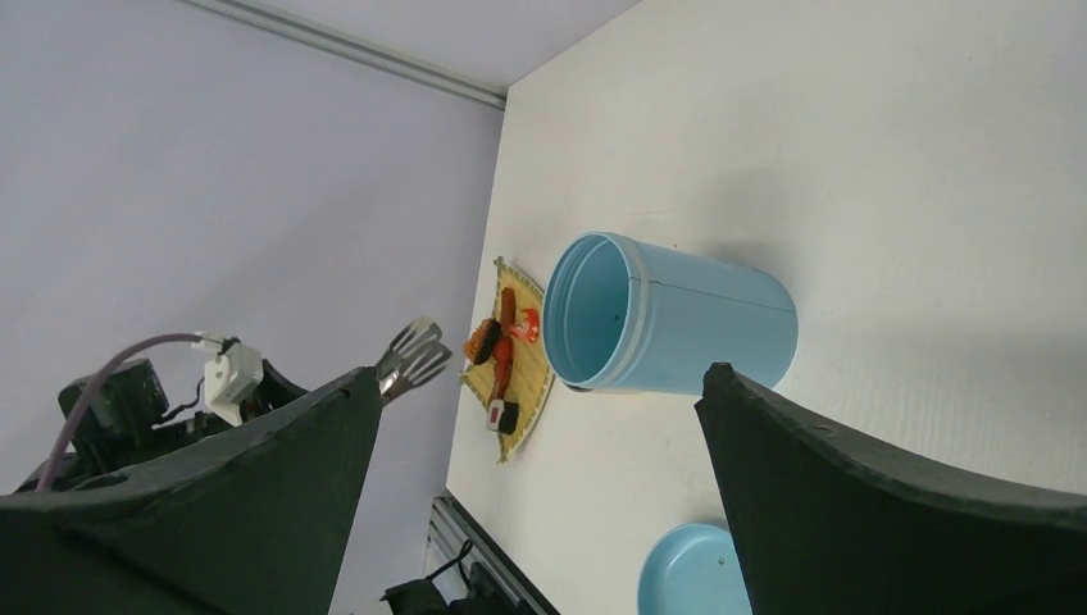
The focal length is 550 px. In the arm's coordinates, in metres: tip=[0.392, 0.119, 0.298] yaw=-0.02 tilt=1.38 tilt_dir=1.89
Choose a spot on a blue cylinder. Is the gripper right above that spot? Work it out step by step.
Blue cylinder: pixel (658, 313)
Spot straight below the gripper: (1014, 428)
Offset right in the image ≈ -0.112 m
Offset up in the image ≈ 0.073 m
Image right, in the arm's axes = (cos(yaw), sin(yaw)) = (cos(-0.02), sin(-0.02)) = (1.000, -0.020)
Image up, in the arm's axes = (-sin(yaw), cos(yaw)) = (0.020, 1.000)
Move = offset right * image right + offset up * image up = -0.112 * (1.000, -0.020) + 0.073 * (0.020, 1.000) = (-0.111, 0.075) m
Goal = tip + move = (0.392, 0.119) + (-0.111, 0.075) = (0.281, 0.194) m
Length of the move = sqrt((-0.111)^2 + 0.075^2) = 0.134 m
Lined up (within 0.02 m)? 0.134 >= 0.02, so no
